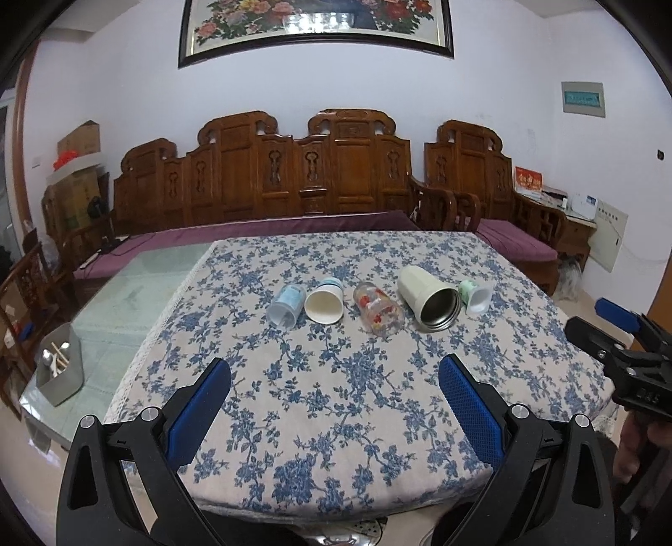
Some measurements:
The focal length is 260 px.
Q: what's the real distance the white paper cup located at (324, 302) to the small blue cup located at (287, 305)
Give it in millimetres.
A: 69
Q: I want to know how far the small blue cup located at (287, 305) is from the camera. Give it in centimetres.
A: 44.7
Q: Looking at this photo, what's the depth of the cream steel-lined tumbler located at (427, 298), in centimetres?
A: 41.7
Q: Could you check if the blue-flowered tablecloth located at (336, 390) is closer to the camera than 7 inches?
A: no
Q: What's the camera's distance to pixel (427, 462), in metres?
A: 0.248
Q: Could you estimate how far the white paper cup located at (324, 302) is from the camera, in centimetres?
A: 46.8
